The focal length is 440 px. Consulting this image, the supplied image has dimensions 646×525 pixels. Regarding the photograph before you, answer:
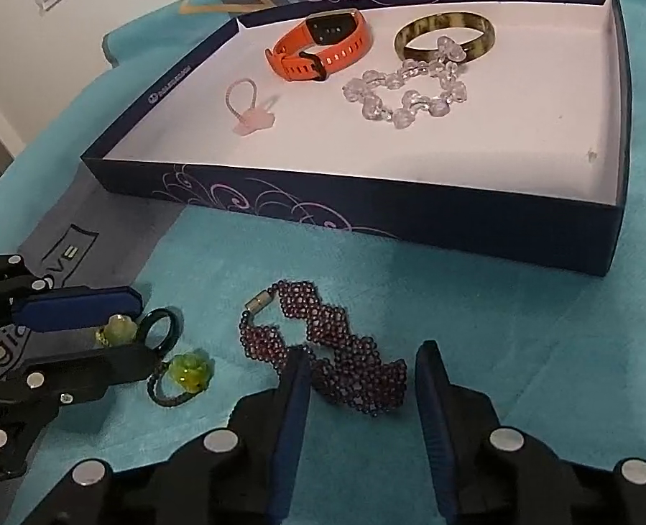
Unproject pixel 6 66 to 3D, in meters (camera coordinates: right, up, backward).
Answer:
(-0.827, 0.487, -0.834)

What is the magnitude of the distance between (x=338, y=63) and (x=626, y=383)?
23.3cm

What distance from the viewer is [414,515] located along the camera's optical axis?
3.99 inches

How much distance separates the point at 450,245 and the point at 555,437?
0.073 m

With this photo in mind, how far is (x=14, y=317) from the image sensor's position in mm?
159

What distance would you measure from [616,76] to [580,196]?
0.087 m

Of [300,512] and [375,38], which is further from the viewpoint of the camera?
[375,38]

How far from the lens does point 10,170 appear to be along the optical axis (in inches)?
17.07

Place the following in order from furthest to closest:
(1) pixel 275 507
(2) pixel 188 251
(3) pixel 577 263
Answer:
(2) pixel 188 251 → (3) pixel 577 263 → (1) pixel 275 507

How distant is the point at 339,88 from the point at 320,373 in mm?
175

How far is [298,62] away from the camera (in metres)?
0.253

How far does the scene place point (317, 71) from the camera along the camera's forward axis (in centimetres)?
25.4

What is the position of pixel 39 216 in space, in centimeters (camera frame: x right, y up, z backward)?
(-23.5, 3.6, -30.9)

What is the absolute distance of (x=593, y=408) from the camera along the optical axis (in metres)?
0.099

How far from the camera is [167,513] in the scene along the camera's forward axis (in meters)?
0.059

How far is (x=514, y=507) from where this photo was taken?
0.194 feet

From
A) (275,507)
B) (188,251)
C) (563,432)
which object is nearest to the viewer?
(275,507)

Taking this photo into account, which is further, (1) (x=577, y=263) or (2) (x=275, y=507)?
(1) (x=577, y=263)

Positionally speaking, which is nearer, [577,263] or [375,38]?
[577,263]

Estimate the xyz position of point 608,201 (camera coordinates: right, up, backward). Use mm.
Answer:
(98, 21, -128)

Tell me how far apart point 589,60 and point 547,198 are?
144 millimetres

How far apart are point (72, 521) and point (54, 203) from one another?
0.324 metres

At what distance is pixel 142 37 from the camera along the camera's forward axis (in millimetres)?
506
